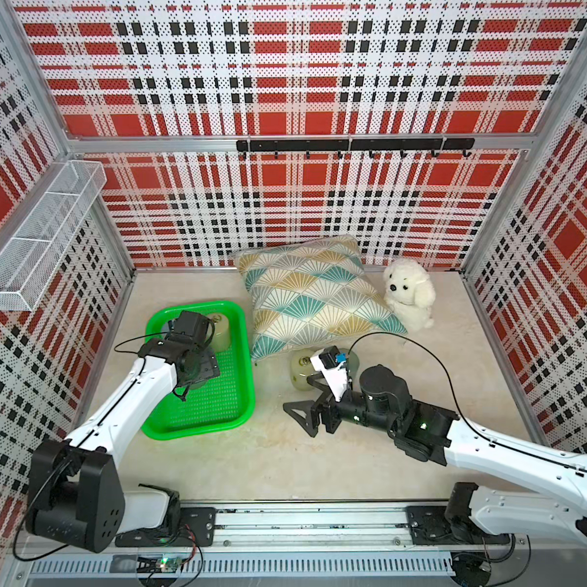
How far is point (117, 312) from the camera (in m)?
1.184
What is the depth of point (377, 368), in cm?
58.7
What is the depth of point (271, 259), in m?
1.045
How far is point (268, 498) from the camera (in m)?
0.794
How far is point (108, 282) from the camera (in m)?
1.168
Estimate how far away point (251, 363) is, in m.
0.915
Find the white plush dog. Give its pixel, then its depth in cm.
(409, 289), 93.7 cm
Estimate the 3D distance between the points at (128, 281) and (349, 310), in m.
0.790
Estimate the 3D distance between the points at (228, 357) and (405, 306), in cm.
51.8
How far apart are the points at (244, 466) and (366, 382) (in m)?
0.429
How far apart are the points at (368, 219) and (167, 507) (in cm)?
94.6
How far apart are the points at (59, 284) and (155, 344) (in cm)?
47.6
